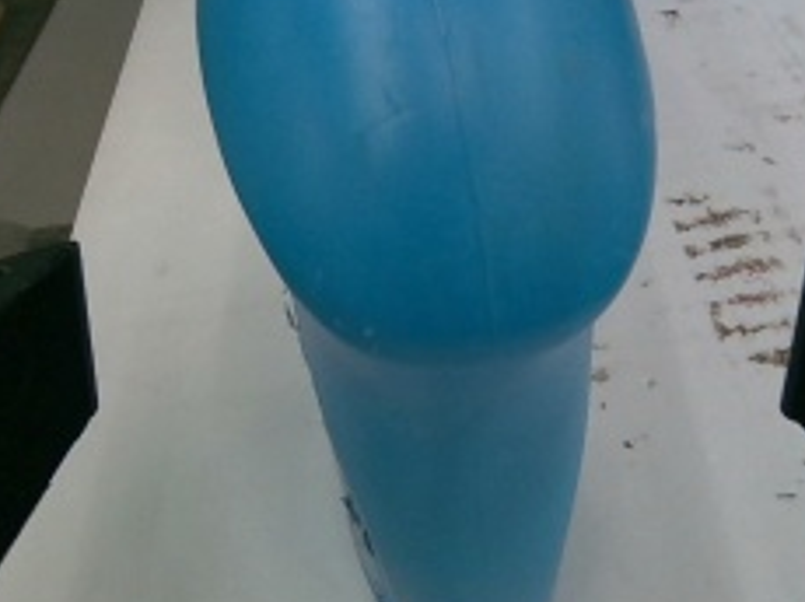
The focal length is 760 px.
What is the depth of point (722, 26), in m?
0.335
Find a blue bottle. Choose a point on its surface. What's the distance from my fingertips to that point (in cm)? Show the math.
Where the fingertips would meet: at (426, 274), depth ≈ 11.2 cm
Blue bottle: at (428, 215), depth ≈ 7.4 cm
Forward = object depth - fingertip depth = 7.4 - 11.2 = -3.8 cm
Right of the fingertips ≈ -0.3 cm
Down from the fingertips ≈ -0.8 cm
Distance = sqrt(forward^2 + right^2 + down^2) = sqrt((-3.8)^2 + (-0.3)^2 + (-0.8)^2) = 3.9 cm
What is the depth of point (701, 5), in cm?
34.7
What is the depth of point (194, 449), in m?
0.229
